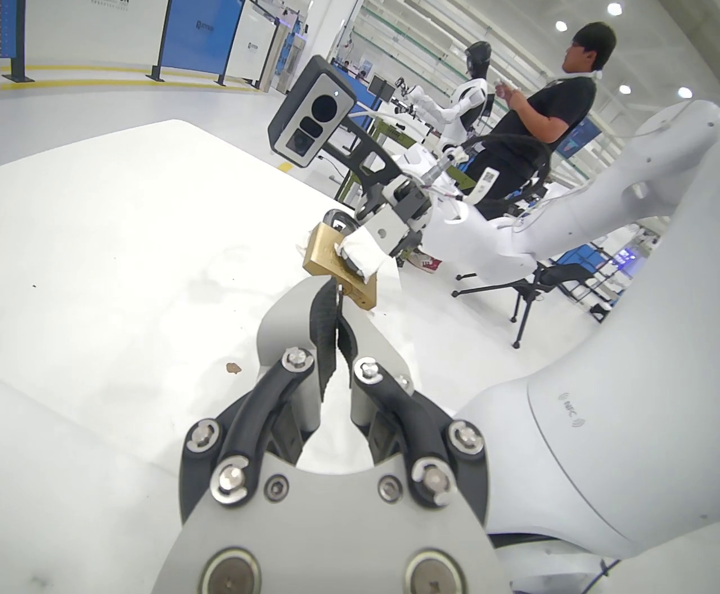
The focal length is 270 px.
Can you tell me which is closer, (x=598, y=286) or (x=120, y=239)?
(x=120, y=239)

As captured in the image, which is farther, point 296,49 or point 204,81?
point 296,49

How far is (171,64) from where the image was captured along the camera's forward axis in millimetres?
2720

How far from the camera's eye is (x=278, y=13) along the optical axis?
12.907 feet

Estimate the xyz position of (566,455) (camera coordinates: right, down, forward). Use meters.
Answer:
(0.231, 0.159, 0.258)

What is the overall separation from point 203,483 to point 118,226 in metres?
0.361

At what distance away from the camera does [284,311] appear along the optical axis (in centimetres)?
10.1

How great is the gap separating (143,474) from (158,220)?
0.302 meters

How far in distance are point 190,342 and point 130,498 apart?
0.421 ft

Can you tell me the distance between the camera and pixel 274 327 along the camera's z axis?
9.8 cm

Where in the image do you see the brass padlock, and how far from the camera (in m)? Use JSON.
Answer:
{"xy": [325, 253], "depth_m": 0.132}

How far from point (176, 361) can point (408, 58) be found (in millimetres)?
6427

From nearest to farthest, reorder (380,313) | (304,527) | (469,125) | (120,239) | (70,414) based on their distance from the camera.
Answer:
(304,527)
(70,414)
(120,239)
(380,313)
(469,125)

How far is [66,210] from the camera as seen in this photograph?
283 millimetres

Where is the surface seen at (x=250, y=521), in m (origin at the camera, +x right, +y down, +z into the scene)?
(-0.018, 0.044, 0.052)

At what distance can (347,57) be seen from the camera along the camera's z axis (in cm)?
477.0

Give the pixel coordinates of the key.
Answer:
(340, 289)

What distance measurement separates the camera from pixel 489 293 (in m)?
2.892

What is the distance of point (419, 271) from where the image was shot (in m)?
2.379
